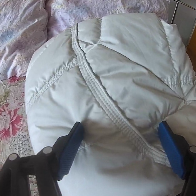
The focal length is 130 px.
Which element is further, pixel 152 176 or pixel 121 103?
pixel 121 103

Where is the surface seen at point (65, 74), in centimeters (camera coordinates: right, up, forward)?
(-3.7, 2.5, 14.3)

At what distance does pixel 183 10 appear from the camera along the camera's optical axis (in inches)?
35.20

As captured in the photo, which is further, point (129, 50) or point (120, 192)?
point (129, 50)

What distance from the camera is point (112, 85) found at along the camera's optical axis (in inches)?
4.99

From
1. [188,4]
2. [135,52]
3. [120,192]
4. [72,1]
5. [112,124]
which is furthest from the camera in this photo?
[188,4]

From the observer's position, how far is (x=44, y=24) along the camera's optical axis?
372 millimetres

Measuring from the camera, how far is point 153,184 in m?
0.08

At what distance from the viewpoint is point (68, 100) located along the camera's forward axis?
13.1 cm

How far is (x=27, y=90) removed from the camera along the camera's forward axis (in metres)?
0.17

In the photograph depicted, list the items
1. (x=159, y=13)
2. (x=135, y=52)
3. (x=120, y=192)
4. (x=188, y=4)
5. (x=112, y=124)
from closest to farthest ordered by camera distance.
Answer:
(x=120, y=192), (x=112, y=124), (x=135, y=52), (x=159, y=13), (x=188, y=4)

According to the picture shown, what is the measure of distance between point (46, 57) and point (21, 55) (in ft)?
0.88

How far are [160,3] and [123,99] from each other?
620 millimetres

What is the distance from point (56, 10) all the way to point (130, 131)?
44.1cm

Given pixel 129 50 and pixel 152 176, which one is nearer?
pixel 152 176

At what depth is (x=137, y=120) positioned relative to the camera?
4.49 inches

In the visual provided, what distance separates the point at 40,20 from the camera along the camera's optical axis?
34.7cm

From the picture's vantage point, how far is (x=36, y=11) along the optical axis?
32.7 centimetres

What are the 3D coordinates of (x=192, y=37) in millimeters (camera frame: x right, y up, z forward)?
(1123, 753, 1161)

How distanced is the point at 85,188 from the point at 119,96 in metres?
0.09

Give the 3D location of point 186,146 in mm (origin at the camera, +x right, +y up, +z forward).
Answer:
(57, -34, 68)

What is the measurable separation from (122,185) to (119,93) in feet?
0.28

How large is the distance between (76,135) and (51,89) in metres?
0.07
